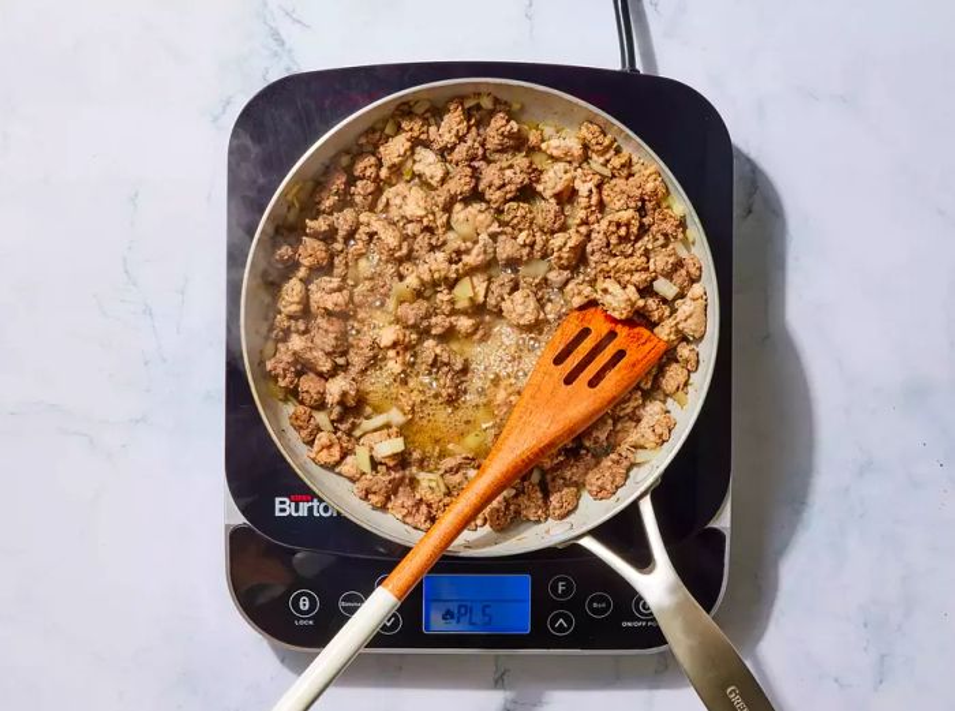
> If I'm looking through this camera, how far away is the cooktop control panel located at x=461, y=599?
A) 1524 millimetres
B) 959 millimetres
B)
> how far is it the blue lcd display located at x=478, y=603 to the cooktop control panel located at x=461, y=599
11 millimetres
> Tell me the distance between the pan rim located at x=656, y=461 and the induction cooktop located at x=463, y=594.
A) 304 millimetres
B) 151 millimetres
B)
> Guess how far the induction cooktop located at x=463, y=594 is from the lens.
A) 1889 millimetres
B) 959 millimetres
B)
